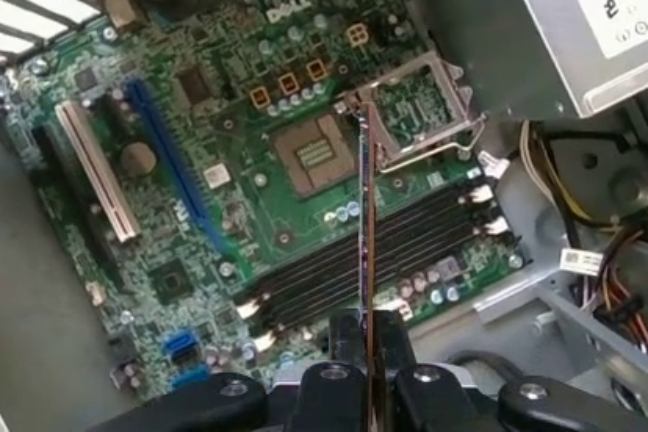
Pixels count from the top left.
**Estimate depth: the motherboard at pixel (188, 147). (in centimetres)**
around 36.5 cm

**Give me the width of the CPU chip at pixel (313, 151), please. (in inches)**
around 1.5 in

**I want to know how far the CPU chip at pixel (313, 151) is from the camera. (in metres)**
around 0.366 m

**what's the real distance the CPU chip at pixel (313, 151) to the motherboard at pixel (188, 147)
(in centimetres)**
around 7.4 cm

